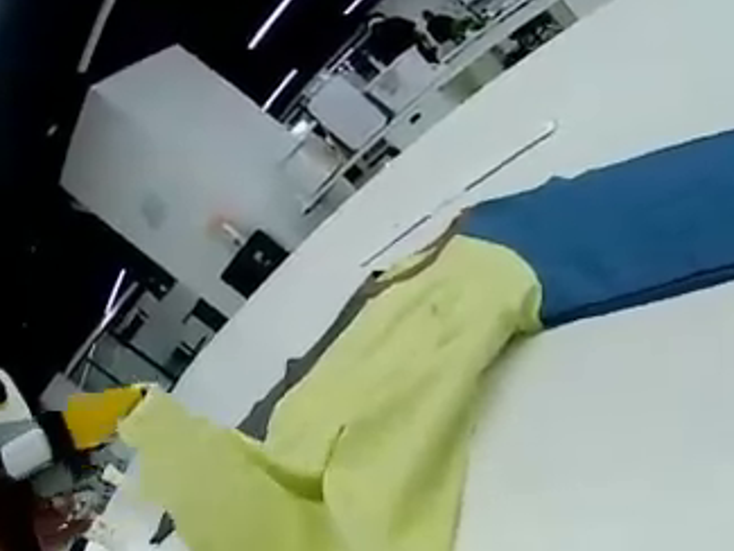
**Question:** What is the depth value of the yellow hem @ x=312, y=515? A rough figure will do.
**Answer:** 0.21 m.

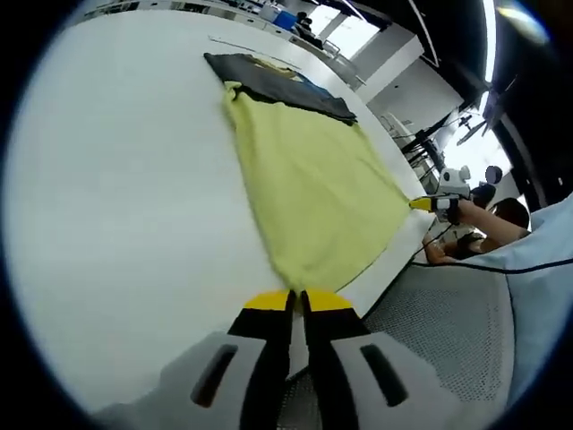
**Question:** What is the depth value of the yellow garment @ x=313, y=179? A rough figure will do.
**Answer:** 0.20 m.

